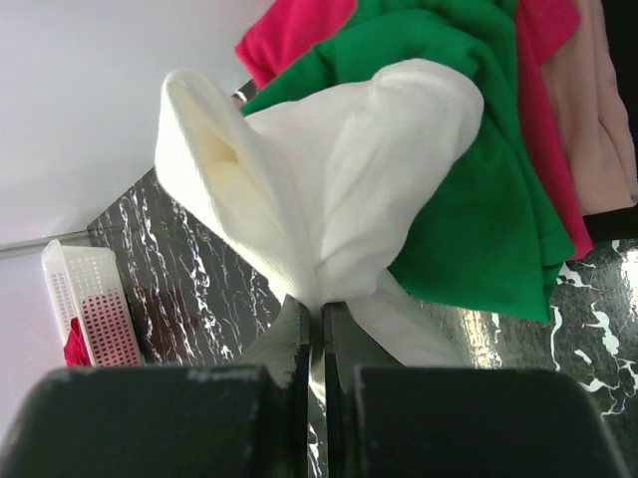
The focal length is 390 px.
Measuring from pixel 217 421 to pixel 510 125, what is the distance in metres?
0.189

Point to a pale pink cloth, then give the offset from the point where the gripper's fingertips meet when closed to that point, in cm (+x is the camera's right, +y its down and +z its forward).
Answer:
[603,119], offset (14.5, -8.2, 4.8)

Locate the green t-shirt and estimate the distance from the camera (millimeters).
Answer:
(478, 199), 209 millimeters

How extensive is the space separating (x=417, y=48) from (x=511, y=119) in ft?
0.184

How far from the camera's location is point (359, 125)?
12.6 cm

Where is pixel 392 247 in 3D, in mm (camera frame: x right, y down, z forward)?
(23, 1, 130)

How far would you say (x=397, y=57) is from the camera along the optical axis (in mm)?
195

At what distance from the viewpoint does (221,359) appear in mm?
613

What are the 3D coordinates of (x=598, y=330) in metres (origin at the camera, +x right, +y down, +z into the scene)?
(0.178, 0.056, 0.249)

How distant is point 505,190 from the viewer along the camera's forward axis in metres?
0.194

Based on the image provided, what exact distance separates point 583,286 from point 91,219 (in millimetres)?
966

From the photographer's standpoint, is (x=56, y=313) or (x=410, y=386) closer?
(x=410, y=386)

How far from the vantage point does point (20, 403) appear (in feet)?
2.858

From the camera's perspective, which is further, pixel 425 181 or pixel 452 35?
pixel 452 35

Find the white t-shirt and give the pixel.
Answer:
(339,169)

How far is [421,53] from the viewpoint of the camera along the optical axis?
0.186m

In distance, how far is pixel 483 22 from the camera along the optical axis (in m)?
0.176

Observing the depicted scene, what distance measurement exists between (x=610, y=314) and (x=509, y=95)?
0.163 metres

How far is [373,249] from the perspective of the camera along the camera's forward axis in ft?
0.415

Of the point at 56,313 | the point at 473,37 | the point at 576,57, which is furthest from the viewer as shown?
the point at 56,313
